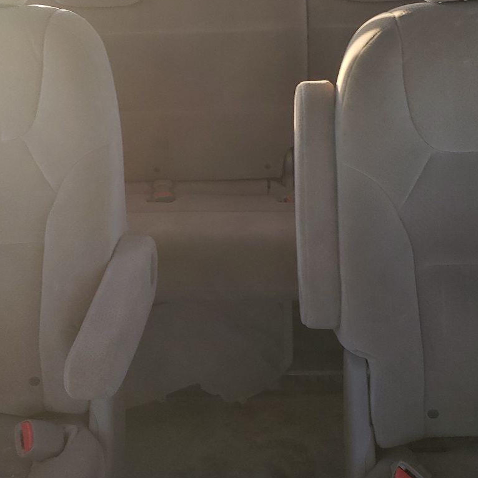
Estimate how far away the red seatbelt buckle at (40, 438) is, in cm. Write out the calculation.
Opposite edges: (15, 440), (66, 440)
Physical size ≈ 6.6 cm
Size in the image = 66 - 15 = 51 px
Focal length ≈ 750 px
Depth = focal length · physical size / size in the image = 750 · 6.6 / 51 = 97.1 cm
